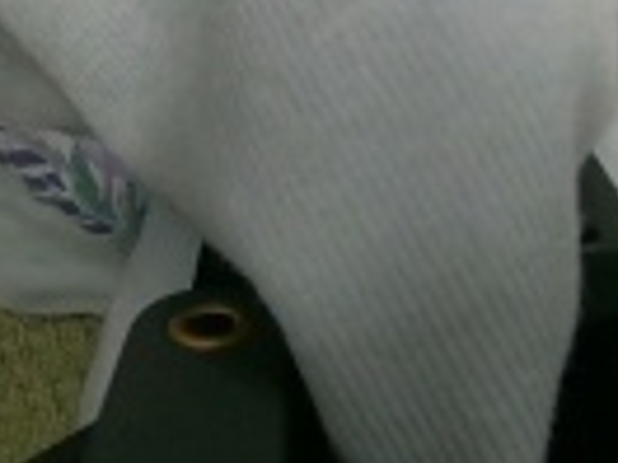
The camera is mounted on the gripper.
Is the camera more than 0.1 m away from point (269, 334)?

no

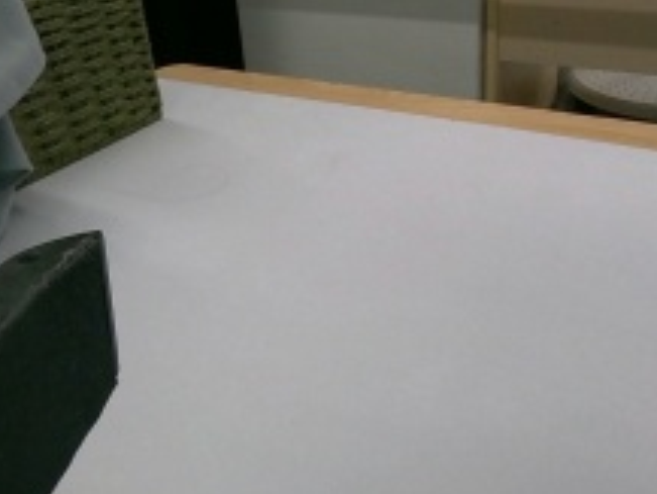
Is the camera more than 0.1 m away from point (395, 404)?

yes

